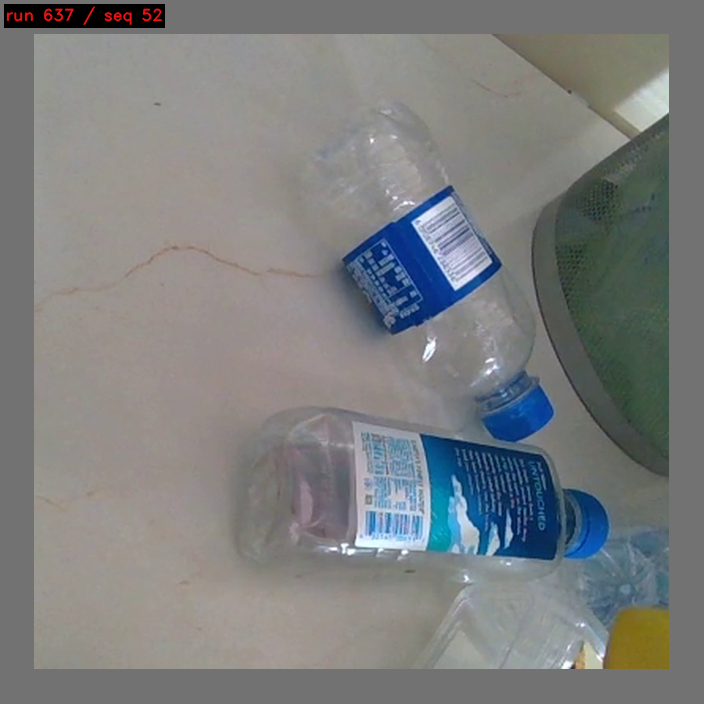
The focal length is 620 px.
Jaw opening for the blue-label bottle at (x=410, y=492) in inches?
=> 1.9 inches.
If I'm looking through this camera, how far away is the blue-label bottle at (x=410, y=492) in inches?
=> 8.0 inches.
